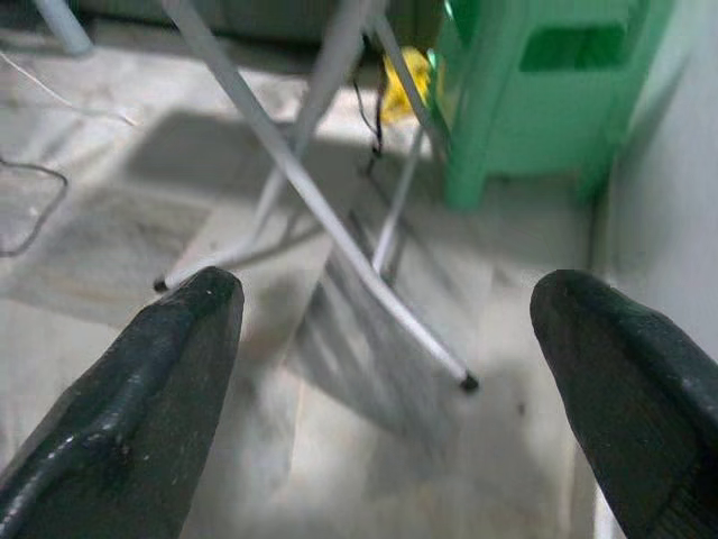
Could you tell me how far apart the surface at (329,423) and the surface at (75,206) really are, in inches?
Approx. 29.6 inches
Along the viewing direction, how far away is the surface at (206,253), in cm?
Approx. 92.2 centimeters
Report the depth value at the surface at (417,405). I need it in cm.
Approx. 74.0 centimeters
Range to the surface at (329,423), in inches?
Approx. 28.8 inches
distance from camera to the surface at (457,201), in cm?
Approx. 94.6 centimeters
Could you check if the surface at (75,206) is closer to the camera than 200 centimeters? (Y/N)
Y
